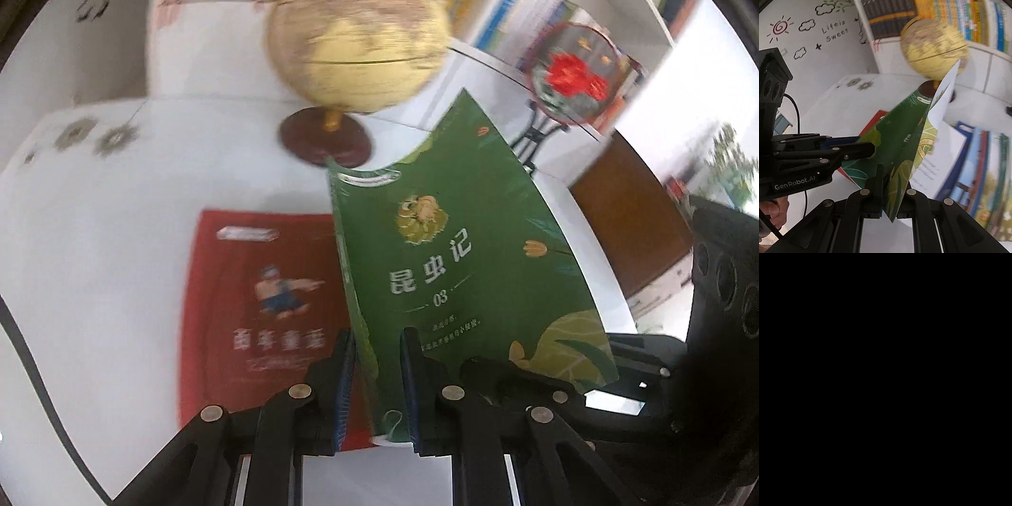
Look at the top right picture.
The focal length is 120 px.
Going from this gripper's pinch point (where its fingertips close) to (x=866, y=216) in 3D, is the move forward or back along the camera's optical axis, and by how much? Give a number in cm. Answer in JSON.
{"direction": "back", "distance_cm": 6.4}

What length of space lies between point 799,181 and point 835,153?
43mm

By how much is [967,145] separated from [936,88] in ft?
0.75

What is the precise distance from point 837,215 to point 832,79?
67.14 inches

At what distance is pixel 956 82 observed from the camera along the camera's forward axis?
1.308 ft

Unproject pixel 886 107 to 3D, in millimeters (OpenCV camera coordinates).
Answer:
(2, -62, 396)

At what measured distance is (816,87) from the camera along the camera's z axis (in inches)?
51.03

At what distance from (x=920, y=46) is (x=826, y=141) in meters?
0.26

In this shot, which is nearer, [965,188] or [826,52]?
[965,188]

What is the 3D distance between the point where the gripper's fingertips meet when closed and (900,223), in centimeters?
14.6

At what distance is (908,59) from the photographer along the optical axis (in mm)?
281

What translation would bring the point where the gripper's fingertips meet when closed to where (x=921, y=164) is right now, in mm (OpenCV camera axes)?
(76, 33, 118)

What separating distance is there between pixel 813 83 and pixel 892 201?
159.9cm

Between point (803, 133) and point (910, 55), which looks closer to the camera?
point (910, 55)

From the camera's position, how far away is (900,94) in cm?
42.9

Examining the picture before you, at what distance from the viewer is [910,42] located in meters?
0.23

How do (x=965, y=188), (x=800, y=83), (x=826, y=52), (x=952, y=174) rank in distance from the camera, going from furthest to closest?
(x=826, y=52)
(x=800, y=83)
(x=952, y=174)
(x=965, y=188)

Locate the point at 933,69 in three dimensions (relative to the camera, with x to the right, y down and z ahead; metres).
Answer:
(0.113, -0.140, 0.249)

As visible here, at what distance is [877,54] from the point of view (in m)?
0.50

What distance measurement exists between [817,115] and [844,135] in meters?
0.25

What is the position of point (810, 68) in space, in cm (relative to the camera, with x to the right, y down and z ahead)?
(-90.9, -73.7, 114.5)

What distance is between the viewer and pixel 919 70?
0.932 feet

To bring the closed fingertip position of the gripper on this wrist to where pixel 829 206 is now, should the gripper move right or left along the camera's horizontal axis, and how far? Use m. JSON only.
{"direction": "left", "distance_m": 0.037}

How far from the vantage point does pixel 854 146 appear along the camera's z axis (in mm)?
129

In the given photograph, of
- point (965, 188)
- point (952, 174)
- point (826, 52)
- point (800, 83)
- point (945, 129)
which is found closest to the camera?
point (965, 188)

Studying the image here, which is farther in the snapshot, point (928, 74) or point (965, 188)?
point (928, 74)

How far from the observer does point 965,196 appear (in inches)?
6.07
